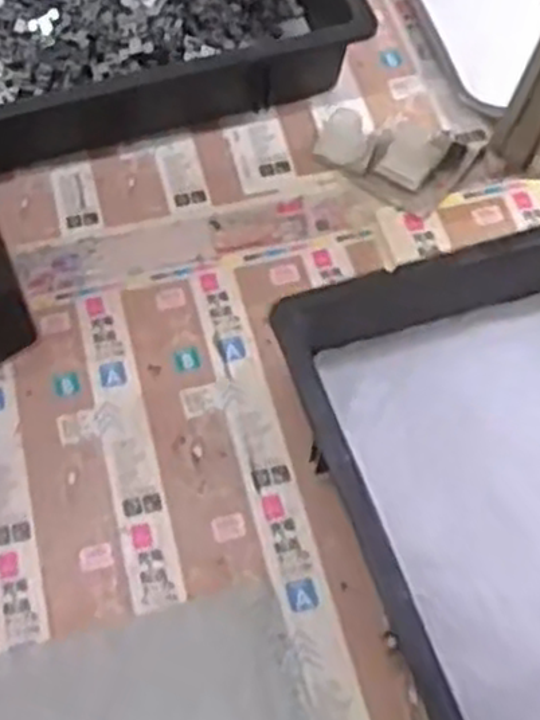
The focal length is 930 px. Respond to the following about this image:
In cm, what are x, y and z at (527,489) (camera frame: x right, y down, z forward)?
(17.8, 8.8, 70.0)

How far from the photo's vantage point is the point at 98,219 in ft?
2.536

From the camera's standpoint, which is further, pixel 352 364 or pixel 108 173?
pixel 108 173

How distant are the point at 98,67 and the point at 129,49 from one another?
0.033 m

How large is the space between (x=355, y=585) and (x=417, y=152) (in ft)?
1.156

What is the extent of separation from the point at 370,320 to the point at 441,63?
312 millimetres

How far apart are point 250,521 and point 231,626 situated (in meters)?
0.072

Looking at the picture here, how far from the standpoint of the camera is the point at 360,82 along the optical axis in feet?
2.787

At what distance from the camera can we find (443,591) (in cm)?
66.0

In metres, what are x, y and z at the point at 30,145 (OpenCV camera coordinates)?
(-0.208, -0.186, 0.769)

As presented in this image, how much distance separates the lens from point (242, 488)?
685mm

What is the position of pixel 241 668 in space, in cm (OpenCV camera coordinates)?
(-2.2, 19.7, 63.1)

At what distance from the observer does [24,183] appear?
78.9 cm

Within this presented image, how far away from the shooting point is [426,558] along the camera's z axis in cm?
66.7

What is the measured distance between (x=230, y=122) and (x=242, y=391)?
25.8 centimetres

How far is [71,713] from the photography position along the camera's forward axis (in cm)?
61.1

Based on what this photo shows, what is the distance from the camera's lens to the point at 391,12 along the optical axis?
88.4cm

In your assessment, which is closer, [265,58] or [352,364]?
[352,364]

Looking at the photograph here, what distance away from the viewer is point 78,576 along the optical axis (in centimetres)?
65.0

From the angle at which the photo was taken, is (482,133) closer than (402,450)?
No

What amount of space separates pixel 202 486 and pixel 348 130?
0.321 metres
